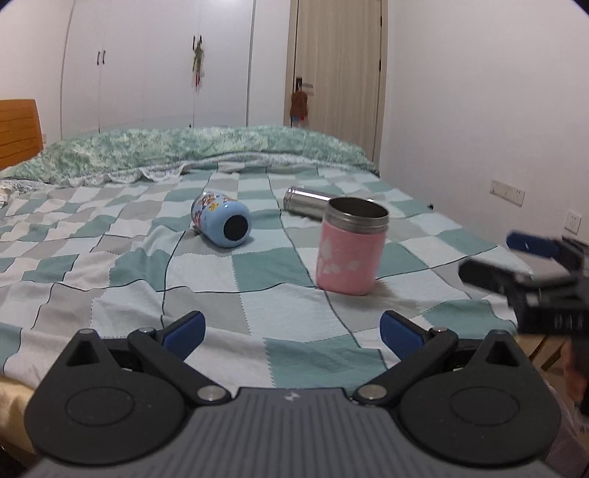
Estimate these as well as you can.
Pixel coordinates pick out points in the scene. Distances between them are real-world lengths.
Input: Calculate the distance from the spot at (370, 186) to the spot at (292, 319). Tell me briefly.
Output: Roughly 0.639 metres in a straight line.
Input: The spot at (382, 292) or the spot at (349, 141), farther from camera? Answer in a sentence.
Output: I'd go with the spot at (349, 141).
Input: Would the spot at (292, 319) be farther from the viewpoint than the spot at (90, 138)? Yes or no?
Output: No
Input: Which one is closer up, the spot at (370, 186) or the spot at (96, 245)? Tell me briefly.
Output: Looks like the spot at (96, 245).
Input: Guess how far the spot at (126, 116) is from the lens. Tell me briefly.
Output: 1.707 metres.
